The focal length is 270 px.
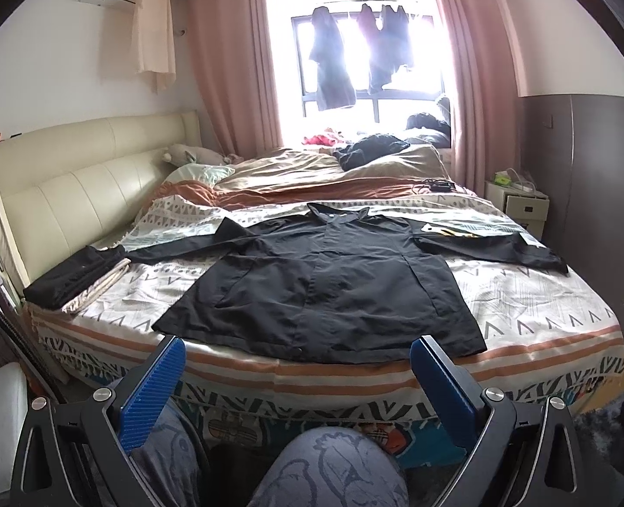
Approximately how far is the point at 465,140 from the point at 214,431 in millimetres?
2150

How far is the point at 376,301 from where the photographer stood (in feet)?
1.46

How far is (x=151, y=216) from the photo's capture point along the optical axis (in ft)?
3.69

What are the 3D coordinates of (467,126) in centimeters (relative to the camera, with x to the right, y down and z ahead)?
(114.7, -92.8, 160.1)

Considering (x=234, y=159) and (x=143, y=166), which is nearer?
(x=143, y=166)

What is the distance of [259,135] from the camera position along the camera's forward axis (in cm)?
190.4

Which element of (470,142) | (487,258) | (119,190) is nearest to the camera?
(487,258)

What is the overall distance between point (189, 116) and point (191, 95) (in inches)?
8.84

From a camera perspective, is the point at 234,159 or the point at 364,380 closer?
the point at 364,380

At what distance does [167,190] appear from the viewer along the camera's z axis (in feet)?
4.23

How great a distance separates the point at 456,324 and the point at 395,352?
0.11m

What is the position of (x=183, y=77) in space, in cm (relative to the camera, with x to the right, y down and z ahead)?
(-104.9, -149.9, 174.9)

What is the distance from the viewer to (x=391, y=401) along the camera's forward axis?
0.33 metres

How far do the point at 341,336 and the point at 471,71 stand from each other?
2.12 m

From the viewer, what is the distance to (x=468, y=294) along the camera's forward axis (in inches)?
17.03

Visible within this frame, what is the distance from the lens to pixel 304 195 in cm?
131.9

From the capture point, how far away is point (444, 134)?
1.73 m

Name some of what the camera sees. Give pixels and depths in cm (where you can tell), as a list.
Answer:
- patterned bed (540, 315)
- crumpled dark garment (371, 148)
- large black shirt (323, 289): 49.0 cm
- headboard (84, 185): 86.5 cm
